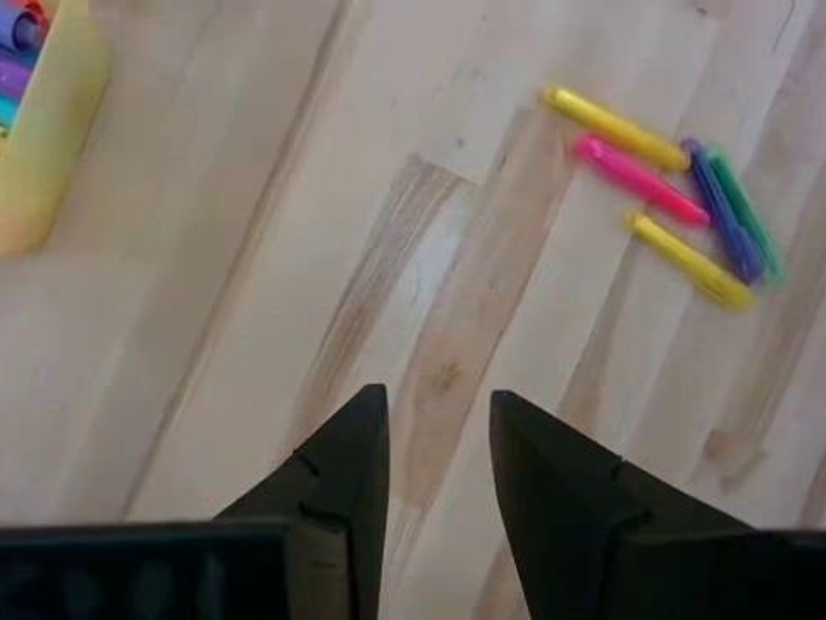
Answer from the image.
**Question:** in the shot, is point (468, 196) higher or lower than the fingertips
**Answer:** In the shot, point (468, 196) appears higher than the fingertips.

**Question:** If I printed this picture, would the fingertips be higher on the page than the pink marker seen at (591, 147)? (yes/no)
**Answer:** No.

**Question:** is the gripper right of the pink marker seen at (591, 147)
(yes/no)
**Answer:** No

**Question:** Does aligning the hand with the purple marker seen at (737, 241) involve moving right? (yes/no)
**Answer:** Yes

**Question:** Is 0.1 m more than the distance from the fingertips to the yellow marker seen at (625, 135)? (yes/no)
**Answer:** No

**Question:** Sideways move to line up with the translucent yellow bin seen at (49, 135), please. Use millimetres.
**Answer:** That's 153 mm to the left.

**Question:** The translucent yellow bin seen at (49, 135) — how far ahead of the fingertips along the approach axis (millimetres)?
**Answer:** Around 141 mm forward.

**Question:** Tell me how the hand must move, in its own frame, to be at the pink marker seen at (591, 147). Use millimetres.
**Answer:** The fingertips will meet the pink marker seen at (591, 147) after a gripper-frame move of 92 mm to the right, 39 mm up and 208 mm forward.

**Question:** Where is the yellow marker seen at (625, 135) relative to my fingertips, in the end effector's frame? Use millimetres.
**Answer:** It's 110 mm to the right, 45 mm up and 211 mm forward.

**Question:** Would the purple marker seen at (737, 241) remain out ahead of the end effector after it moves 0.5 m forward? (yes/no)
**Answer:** No

